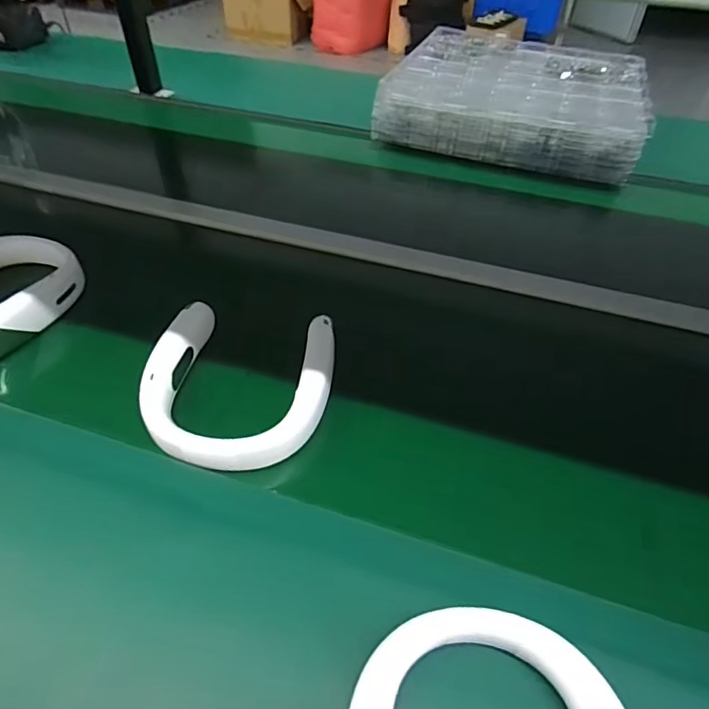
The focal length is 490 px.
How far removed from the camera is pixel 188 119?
122.3 cm

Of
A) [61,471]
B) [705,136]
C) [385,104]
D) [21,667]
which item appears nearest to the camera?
[21,667]

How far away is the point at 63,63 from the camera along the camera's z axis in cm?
162.4

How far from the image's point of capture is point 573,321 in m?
1.338

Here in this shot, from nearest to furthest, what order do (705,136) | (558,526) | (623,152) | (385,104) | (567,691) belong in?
(567,691) < (623,152) < (385,104) < (558,526) < (705,136)

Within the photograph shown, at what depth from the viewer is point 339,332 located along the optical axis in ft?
2.749

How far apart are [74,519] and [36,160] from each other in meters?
1.774

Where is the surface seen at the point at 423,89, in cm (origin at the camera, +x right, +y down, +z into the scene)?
(14.5, -55.3, 102.2)

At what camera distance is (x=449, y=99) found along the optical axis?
0.991 meters

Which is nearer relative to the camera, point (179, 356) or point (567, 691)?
point (567, 691)

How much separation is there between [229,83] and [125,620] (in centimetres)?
160.9

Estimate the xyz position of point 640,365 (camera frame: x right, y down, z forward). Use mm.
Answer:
(846, 33, 1446)

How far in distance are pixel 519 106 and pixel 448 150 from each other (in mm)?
155

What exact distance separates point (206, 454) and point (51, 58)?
1736mm

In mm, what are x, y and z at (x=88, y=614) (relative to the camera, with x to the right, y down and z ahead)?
(-227, 222, 428)

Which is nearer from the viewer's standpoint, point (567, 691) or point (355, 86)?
point (567, 691)

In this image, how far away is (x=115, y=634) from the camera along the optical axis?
416mm

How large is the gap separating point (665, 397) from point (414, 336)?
3.468ft

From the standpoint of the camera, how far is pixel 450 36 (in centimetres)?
130.2

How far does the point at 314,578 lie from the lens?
0.438m

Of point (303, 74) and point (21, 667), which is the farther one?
point (303, 74)

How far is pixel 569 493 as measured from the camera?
1.153 m

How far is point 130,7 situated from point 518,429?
126.4cm
